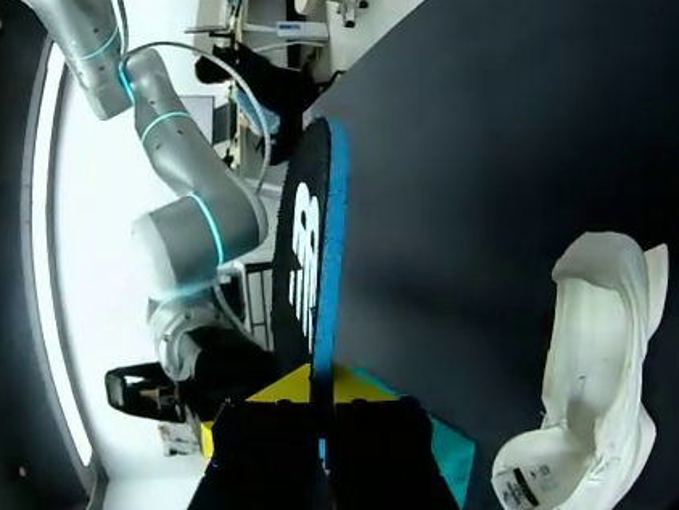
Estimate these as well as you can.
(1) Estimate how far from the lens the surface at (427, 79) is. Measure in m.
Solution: 0.44
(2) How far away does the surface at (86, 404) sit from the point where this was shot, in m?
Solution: 2.43
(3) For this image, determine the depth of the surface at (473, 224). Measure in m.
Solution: 0.40
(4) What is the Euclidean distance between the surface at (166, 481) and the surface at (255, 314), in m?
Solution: 2.17
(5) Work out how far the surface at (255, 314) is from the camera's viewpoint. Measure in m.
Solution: 3.05
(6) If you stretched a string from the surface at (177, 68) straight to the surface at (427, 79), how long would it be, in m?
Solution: 3.14
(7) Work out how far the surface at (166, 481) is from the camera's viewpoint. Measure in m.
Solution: 2.66
